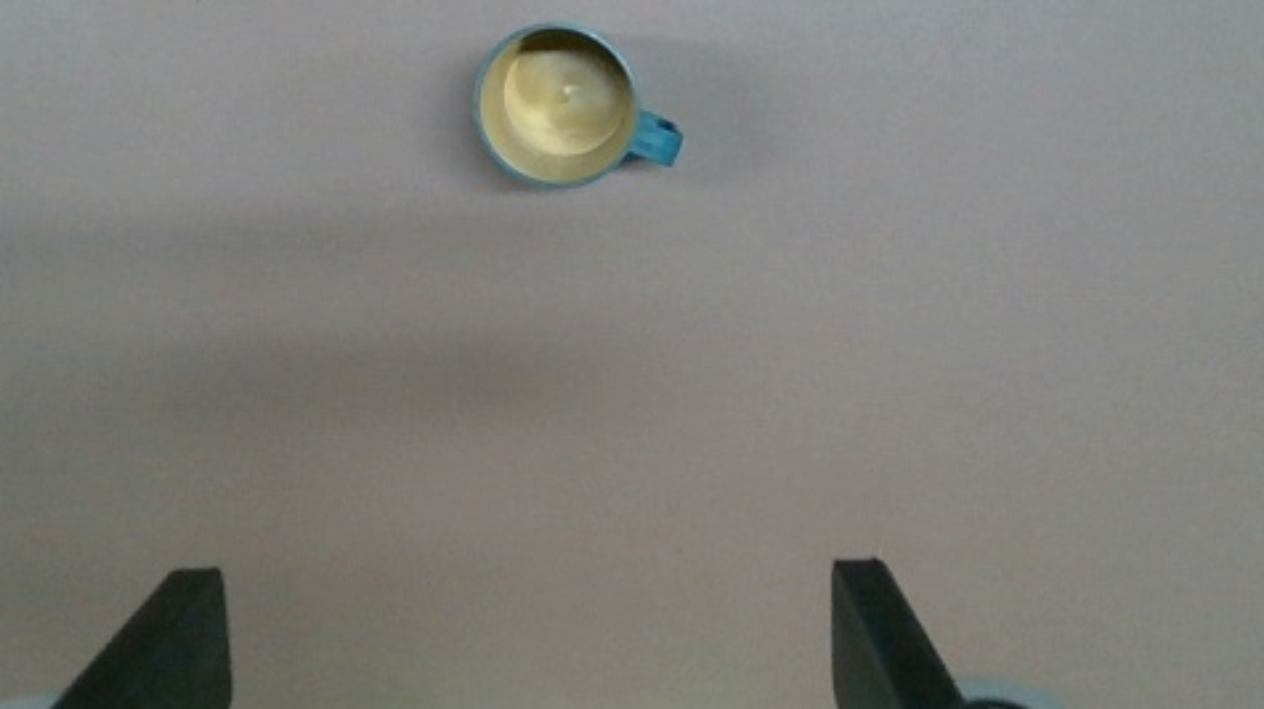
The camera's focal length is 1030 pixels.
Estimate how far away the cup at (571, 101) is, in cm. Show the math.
Actual size ~ 9.0 cm
Endpoints: (554, 25), (589, 181)
Size in pixels = sqrt((589 - 554)**2 + (181 - 25)**2) = 160 px
Distance from the camera = focal length * actual size / size in pixels = 1030 * 9.0 / 160 = 57.9 cm
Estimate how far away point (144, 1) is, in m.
0.599
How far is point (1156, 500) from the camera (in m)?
0.635
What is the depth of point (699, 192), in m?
0.610
